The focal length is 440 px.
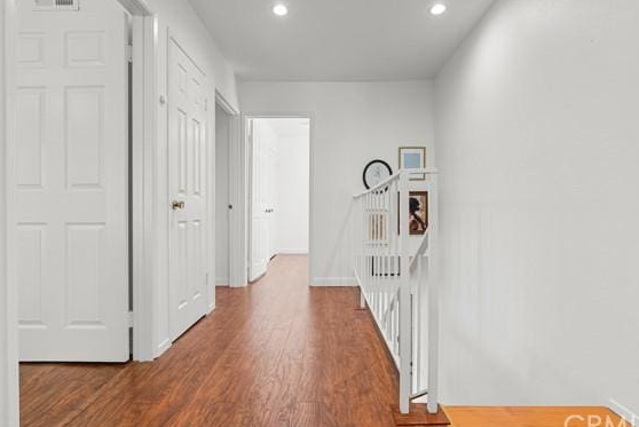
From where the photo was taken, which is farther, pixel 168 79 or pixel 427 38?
pixel 427 38

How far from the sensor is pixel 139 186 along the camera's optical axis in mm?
2524

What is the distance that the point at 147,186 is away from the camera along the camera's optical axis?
254 centimetres

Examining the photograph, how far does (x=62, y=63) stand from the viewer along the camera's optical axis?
2.46 meters

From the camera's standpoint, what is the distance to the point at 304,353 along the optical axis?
267 centimetres

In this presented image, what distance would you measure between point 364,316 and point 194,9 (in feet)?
9.19

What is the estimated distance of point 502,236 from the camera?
126 inches

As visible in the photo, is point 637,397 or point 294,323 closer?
point 637,397

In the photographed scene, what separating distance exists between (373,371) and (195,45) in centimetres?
273

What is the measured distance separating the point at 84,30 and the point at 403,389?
8.34 feet

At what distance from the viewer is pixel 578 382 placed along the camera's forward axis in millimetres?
2177

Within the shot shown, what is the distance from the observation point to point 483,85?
3.67m

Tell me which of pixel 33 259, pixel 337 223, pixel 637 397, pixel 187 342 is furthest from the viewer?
pixel 337 223

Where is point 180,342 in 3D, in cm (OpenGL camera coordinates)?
(-92, -86, -289)

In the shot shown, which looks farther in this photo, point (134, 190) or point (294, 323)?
point (294, 323)

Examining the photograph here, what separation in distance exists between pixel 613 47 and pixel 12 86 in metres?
2.41

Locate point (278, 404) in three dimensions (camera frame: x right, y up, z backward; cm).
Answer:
(-18, -85, -195)

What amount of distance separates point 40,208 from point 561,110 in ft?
9.73

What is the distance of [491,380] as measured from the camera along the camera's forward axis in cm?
325

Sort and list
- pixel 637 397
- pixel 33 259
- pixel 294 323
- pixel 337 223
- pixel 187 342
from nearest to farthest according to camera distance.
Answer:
pixel 637 397 < pixel 33 259 < pixel 187 342 < pixel 294 323 < pixel 337 223

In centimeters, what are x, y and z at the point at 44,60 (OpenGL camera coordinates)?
(-156, 87, -247)

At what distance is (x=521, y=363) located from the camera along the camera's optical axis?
2806 millimetres

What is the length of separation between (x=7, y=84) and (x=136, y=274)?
1378 millimetres
